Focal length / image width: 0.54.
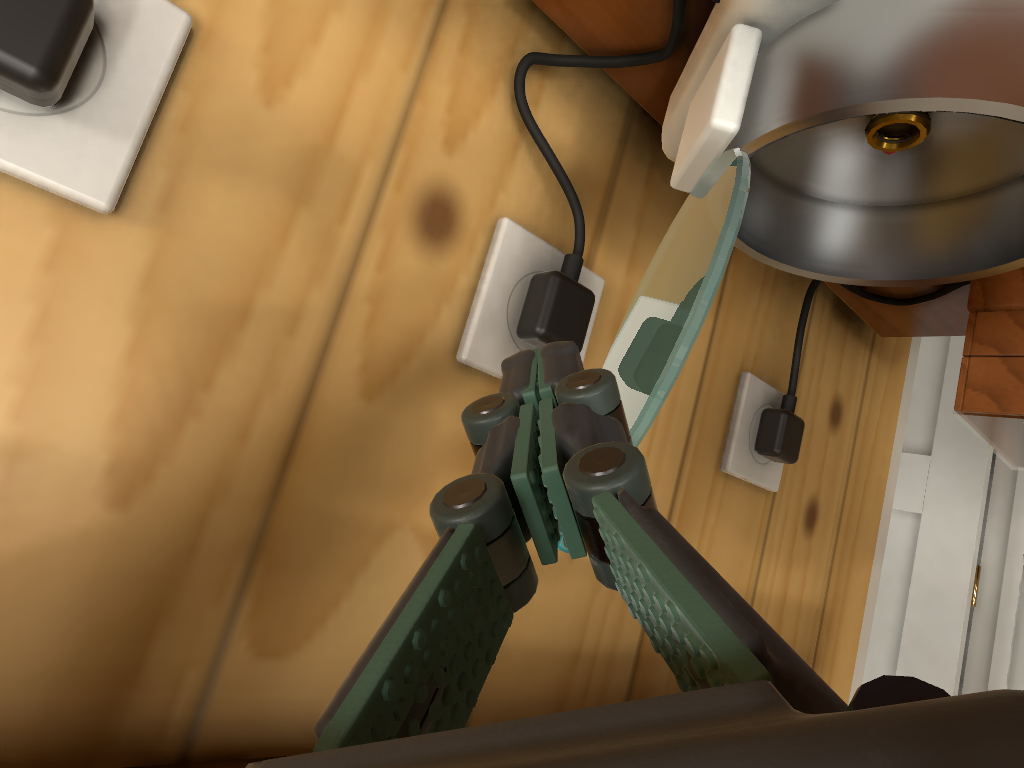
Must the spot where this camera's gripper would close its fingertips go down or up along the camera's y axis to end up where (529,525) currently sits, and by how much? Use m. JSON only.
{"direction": "down", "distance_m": 0.024}

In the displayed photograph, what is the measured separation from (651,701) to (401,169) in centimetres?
27.3

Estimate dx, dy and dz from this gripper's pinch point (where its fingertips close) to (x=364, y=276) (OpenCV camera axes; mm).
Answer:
(-81, -57, 100)

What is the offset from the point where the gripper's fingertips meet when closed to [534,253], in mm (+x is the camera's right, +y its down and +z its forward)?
(2, -80, 150)

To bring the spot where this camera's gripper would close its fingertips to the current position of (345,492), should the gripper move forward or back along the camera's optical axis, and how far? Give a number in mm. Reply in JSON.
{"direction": "forward", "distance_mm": 99}

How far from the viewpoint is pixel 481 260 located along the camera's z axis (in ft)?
1.01

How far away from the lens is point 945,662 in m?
1.22

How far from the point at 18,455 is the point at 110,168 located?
106 mm

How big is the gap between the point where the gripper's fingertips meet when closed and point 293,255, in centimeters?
14.8

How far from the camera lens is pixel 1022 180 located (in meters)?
0.24

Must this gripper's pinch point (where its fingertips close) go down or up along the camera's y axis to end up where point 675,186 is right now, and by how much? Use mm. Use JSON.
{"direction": "up", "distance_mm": 94}

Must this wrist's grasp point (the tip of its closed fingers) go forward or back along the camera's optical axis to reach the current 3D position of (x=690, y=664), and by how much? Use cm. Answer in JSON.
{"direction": "back", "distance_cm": 9.2}

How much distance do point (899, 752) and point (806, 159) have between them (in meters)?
0.29

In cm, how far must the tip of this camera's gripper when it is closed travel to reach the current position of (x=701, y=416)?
29.9

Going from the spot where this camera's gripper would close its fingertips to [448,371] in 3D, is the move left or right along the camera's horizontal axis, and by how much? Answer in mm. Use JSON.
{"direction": "left", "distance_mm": 44}

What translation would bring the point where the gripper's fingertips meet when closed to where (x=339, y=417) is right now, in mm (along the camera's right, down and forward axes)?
(-91, 10, 96)

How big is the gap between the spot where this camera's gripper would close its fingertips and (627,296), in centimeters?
23.0

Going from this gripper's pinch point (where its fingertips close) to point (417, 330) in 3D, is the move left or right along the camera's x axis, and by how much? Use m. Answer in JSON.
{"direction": "left", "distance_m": 0.059}

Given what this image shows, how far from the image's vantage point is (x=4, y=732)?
0.650 ft

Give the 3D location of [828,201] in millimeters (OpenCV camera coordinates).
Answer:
(166, -96, 299)
